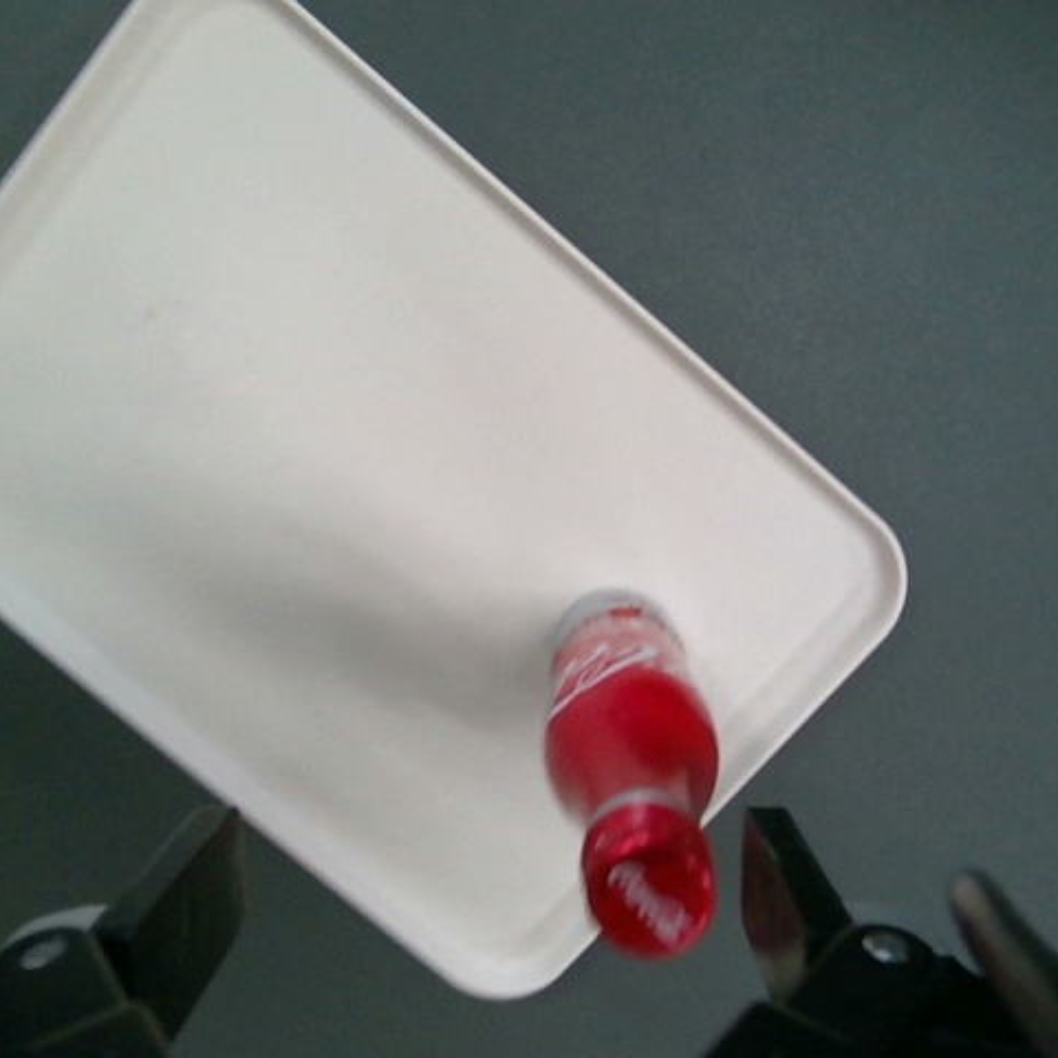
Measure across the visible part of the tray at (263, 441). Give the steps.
Physical size: about 37.3 cm
Edge pixels: (1, 190), (735, 792)
Apparent size = sqrt((735 - 1)^2 + (792 - 190)^2) = 949 px
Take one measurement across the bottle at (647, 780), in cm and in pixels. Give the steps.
Physical size: about 4.2 cm
Edge pixels: (552, 780), (715, 780)
Apparent size = 715 - 552 = 163 px
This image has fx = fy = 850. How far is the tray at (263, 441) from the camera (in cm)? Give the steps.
Depth = focal length * physical size / apparent size = 850 * 37.3 / 949 = 33.4 cm
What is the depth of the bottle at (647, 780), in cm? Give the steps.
Depth = focal length * physical size / apparent size = 850 * 4.2 / 163 = 21.9 cm
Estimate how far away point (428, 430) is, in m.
0.33
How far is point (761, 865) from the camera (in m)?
0.12
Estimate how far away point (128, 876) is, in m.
0.36
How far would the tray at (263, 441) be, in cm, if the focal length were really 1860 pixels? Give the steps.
Depth = focal length * physical size / apparent size = 1860 * 37.3 / 949 = 73.1 cm
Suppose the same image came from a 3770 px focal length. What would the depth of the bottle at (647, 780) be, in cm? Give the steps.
Depth = focal length * physical size / apparent size = 3770 * 4.2 / 163 = 97.1 cm
